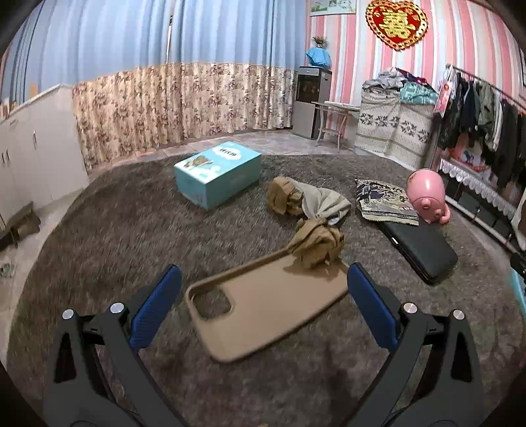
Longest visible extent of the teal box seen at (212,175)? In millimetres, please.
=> Around 125 mm, longest side.
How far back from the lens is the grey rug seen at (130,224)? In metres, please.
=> It's roughly 0.217 m from the lens.
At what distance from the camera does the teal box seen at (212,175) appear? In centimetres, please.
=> It's 23.9 cm away.
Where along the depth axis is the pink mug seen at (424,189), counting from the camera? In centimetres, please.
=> I'd estimate 24.1 cm.
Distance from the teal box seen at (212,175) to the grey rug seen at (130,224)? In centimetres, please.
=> 12.4 cm or so.
